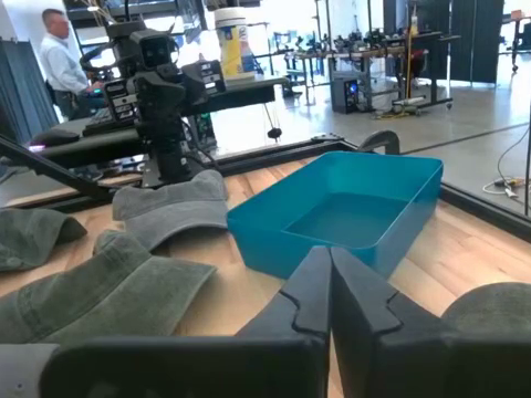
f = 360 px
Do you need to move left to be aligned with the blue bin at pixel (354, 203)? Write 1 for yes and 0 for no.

0

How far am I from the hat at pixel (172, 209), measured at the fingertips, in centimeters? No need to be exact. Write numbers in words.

Forty-four centimetres.

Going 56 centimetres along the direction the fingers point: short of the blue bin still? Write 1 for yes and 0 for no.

0

